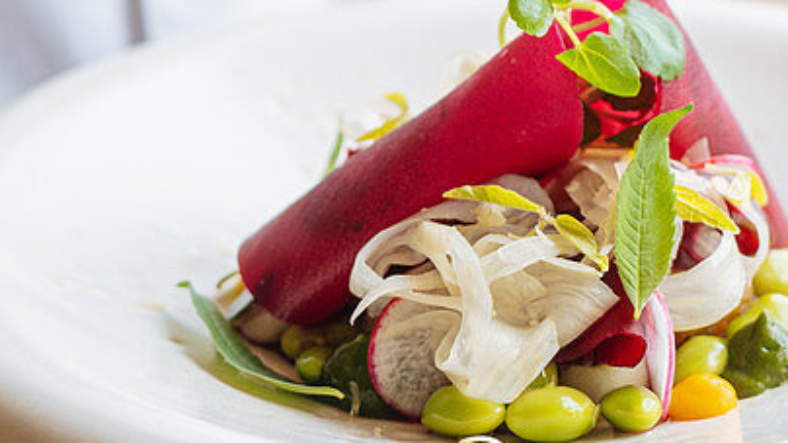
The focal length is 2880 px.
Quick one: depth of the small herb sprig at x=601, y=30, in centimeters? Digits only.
57.8
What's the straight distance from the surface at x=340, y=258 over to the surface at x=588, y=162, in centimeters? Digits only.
5.5
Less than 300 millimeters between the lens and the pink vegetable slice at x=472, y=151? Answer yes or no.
No
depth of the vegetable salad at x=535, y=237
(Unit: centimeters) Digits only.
56.8
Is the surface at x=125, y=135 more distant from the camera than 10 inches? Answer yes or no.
Yes
